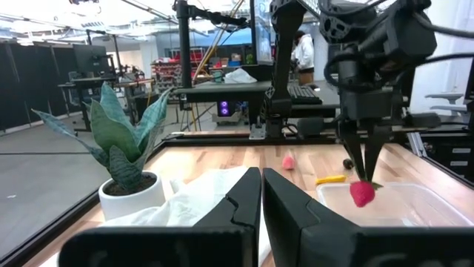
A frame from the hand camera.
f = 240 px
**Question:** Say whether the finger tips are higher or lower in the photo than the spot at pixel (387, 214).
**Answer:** The finger tips are higher in the photo.

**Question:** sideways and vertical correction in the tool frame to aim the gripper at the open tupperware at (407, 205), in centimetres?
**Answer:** It's 27.3 centimetres to the right and 19.1 centimetres down.

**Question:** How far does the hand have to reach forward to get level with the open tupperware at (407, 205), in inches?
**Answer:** Looks like 9.5 inches.

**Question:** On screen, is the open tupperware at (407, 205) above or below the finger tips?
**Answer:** In the photo, the open tupperware at (407, 205) is below the finger tips.

